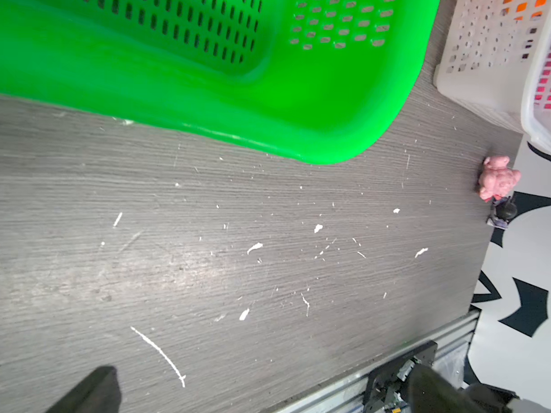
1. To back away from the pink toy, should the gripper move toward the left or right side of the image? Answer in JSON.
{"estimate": "left"}
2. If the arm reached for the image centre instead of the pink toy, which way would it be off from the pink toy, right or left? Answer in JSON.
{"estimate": "left"}
